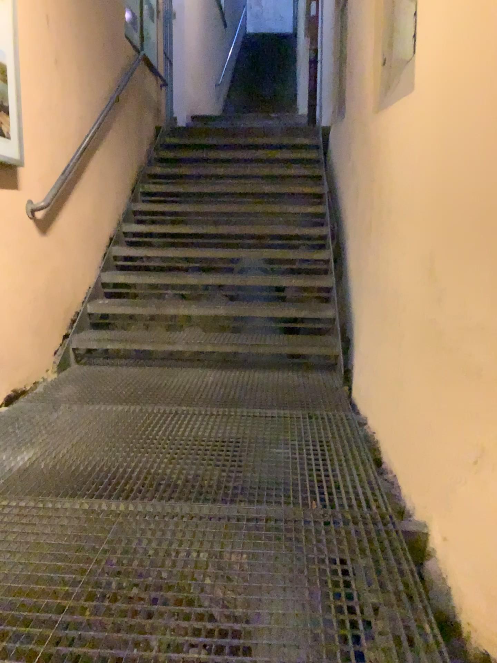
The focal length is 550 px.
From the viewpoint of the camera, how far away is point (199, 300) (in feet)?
12.0

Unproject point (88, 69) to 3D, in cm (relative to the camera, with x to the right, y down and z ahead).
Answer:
(-109, -174, 378)

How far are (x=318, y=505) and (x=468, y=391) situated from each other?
60 centimetres

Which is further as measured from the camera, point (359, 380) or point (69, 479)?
point (359, 380)

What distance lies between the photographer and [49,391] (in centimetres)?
277

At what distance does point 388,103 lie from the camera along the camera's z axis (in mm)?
2674

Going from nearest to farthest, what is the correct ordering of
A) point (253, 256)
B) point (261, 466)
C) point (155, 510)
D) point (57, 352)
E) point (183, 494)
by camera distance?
point (155, 510) < point (183, 494) < point (261, 466) < point (57, 352) < point (253, 256)

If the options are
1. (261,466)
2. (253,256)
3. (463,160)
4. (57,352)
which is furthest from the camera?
(253,256)

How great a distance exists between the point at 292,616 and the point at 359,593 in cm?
18

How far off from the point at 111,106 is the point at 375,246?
100 inches

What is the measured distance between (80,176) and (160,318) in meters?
1.05

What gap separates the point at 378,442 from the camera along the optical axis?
2.28m

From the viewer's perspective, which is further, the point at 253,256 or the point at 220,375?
the point at 253,256

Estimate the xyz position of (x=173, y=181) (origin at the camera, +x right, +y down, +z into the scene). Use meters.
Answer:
(-0.66, -1.27, 4.92)

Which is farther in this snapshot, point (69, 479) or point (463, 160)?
point (69, 479)

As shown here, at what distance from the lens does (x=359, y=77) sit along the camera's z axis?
149 inches

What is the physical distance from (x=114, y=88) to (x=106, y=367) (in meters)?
2.49

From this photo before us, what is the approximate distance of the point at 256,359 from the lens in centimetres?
328

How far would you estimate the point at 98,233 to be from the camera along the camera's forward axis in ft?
12.9

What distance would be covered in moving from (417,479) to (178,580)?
84 centimetres

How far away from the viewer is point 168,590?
4.15 feet

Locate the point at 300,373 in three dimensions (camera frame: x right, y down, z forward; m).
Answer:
(0.30, 0.27, 3.10)

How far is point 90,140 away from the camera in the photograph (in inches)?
148
